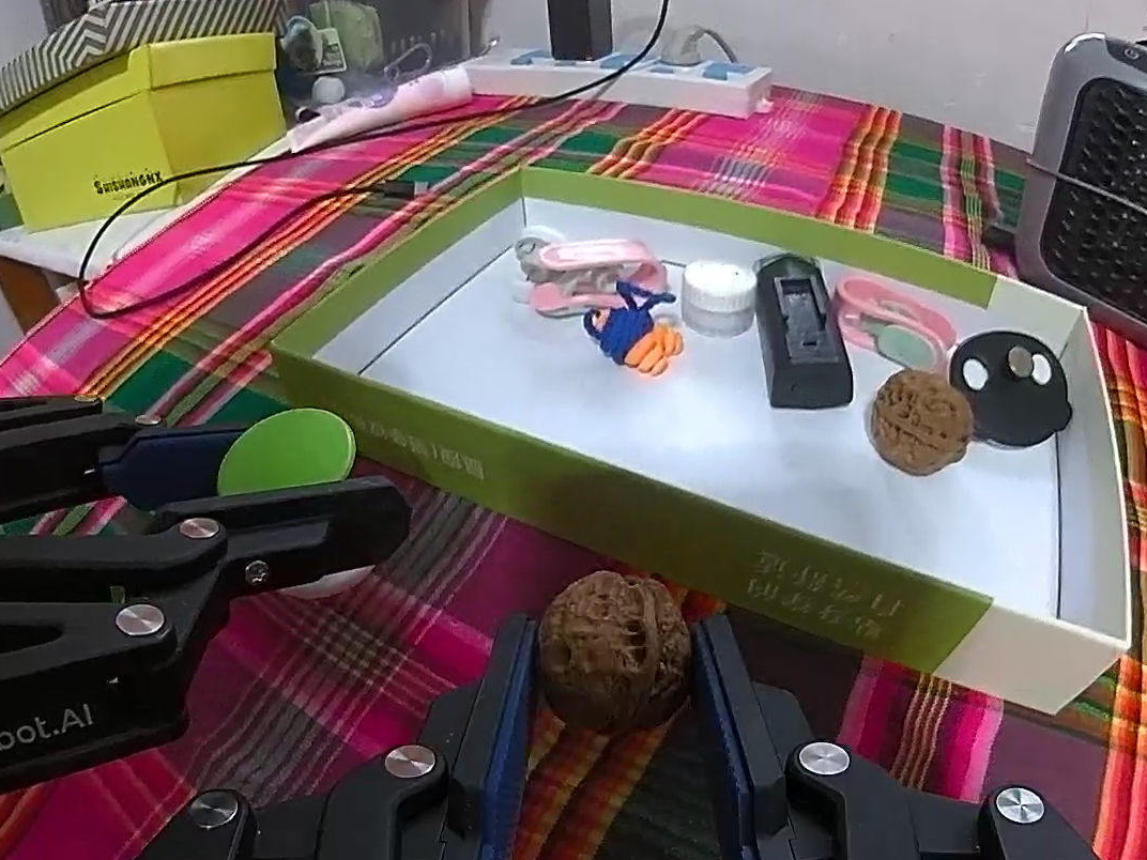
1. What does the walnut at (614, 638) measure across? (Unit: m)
0.025
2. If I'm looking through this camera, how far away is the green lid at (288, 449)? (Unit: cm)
13.0
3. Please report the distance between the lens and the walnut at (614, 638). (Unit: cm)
10.4
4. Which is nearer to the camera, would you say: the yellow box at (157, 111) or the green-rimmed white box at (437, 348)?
green-rimmed white box
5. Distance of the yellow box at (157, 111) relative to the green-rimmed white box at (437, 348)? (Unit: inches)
13.2
